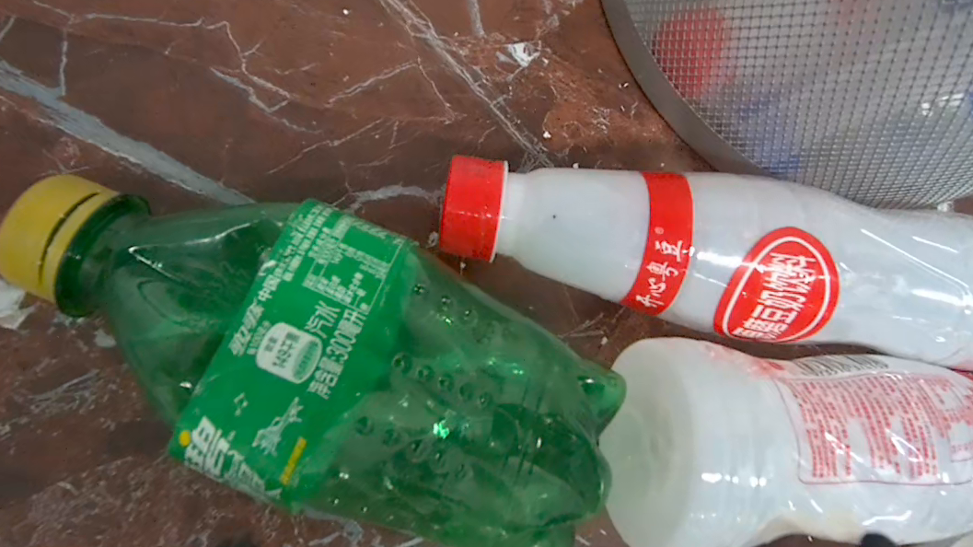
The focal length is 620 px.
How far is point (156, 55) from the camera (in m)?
0.198
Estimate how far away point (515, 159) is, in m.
0.228
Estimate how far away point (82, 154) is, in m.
0.183
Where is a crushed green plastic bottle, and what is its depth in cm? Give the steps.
Position in the image: (380, 378)
Edge pixels: (4, 222), (606, 492)
Size in pixels = √((606 - 4)² + (492 - 222)²) = 660 px
True size ≈ 15.7 cm
Distance from the camera = focal length × true size / size in pixels = 620 × 15.7 / 660 = 14.7 cm
